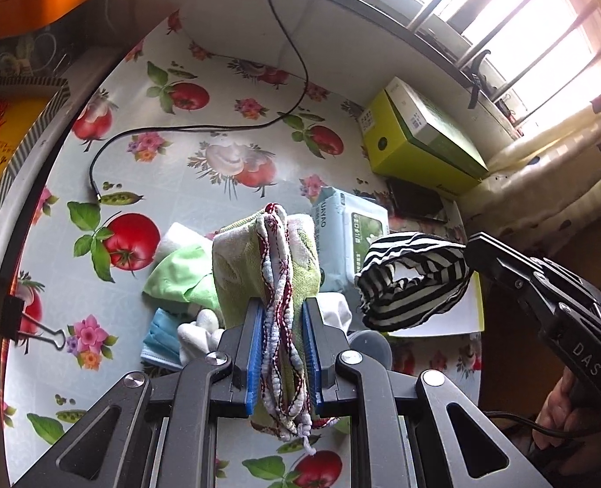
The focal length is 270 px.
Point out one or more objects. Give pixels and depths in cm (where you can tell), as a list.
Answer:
- light green cloth [180, 277]: 22.5 cm
- black cable [193, 127]
- blue mask [161, 338]: 21.2 cm
- folded green towel [237, 263]: 12.2 cm

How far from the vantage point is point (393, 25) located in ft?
1.13

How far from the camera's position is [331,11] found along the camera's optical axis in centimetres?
33.3

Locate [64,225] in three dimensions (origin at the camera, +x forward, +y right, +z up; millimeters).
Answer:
(216, -263, 19)

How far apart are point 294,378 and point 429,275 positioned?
10.7 cm

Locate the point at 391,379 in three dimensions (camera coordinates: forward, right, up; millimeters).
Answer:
(74, 29, -43)

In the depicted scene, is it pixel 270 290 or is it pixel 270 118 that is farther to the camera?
pixel 270 118

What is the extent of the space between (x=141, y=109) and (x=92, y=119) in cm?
7.8

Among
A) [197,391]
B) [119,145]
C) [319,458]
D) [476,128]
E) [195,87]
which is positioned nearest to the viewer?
[197,391]

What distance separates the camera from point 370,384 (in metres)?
0.07

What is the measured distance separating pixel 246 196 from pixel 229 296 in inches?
8.89

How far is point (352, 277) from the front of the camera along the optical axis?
281mm

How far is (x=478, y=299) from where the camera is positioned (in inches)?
17.67

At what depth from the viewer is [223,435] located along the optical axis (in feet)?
0.73

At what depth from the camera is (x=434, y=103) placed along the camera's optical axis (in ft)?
1.61

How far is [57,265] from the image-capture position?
20.1cm

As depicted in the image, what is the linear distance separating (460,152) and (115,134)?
0.56 m

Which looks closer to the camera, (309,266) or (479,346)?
(309,266)
